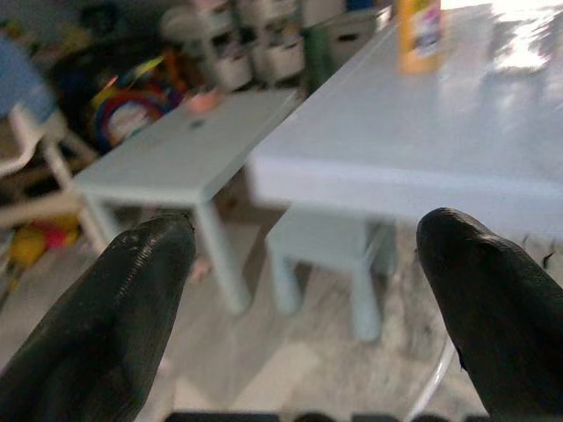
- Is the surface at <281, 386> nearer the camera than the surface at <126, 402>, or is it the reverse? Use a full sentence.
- For the surface at <281, 386> versus the surface at <126, 402>, closer to the camera is the surface at <126, 402>.
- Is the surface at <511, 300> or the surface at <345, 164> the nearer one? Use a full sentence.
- The surface at <511, 300> and the surface at <345, 164> differ in depth, and the closer of them is the surface at <511, 300>.
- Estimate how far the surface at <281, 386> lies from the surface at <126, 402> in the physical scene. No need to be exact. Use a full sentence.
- A string stretched from the surface at <126, 402> to the surface at <281, 386> would measure 981 millimetres.
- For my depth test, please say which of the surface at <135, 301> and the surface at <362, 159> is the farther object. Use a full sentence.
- Of the surface at <135, 301> and the surface at <362, 159>, the camera is farther from the surface at <362, 159>.
